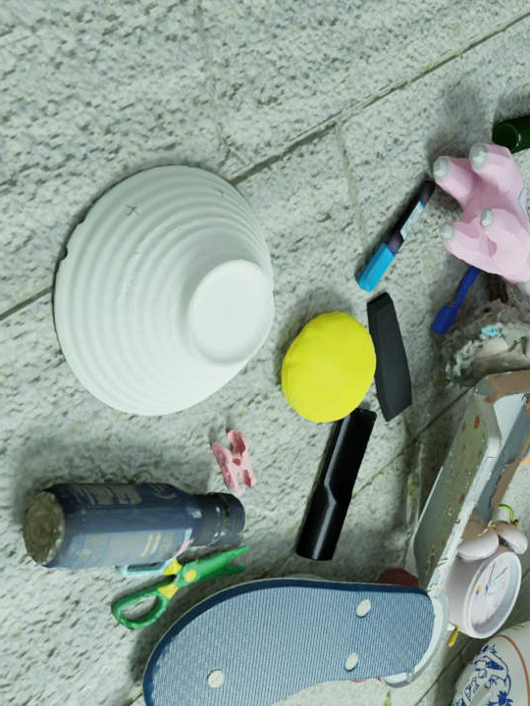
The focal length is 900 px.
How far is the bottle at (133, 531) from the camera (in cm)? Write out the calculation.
Opposite edges: (22, 524), (245, 524)
True span parallel to the image plane ≈ 15.6 cm
Span in the image = 245 − 22 = 223 px
Depth = focal length × true span / span in the image = 900 × 15.6 / 223 = 63.0 cm
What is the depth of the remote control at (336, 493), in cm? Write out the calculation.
Opposite edges: (359, 407), (310, 559)
True span parallel to the image plane ≈ 14.4 cm
Span in the image = √((359 − 310)² + (559 − 407)²) = 160 px
Depth = focal length × true span / span in the image = 900 × 14.4 / 160 = 81.0 cm
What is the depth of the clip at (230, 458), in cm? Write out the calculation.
Opposite edges: (227, 431), (249, 488)
True span parallel to the image plane ≈ 4.8 cm
Span in the image = √((249 − 227)² + (488 − 431)²) = 61 px
Depth = focal length × true span / span in the image = 900 × 4.8 / 61 = 70.8 cm
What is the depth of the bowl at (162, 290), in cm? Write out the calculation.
Opposite edges: (162, 166), (162, 414)
True span parallel to the image plane ≈ 16.8 cm
Span in the image = 414 − 166 = 248 px
Depth = focal length × true span / span in the image = 900 × 16.8 / 248 = 61.0 cm
